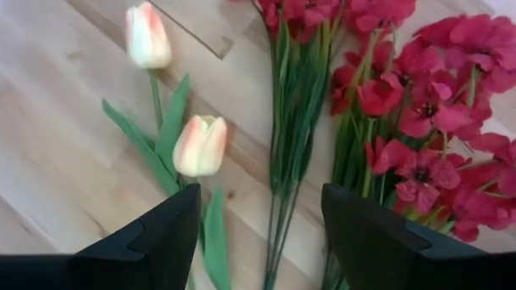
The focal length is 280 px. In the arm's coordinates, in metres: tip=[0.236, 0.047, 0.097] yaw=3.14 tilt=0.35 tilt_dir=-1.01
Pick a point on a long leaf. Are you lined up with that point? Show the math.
Long leaf: pixel (215, 262)
Where the gripper would land: (282, 166)
Gap right in the image ≈ -0.048 m
Gap up in the image ≈ -0.072 m
Image right, in the arm's axes = (cos(yaw), sin(yaw)) = (cos(3.14), sin(3.14)) = (-1.000, 0.002)
Image up, in the arm's axes = (-sin(yaw), cos(yaw)) = (-0.002, -1.000)
Move = gap right × image right + gap up × image up = -0.048 × (-1.000, 0.002) + (-0.072) × (-0.002, -1.000) = (0.048, 0.072) m
Target = tip + move = (0.236, 0.047) + (0.048, 0.072) = (0.284, 0.119) m
Distance to move = √(0.048² + 0.072²) = 0.087 m
Lined up (within 0.02 m)? 0.087 ≥ 0.02, so no
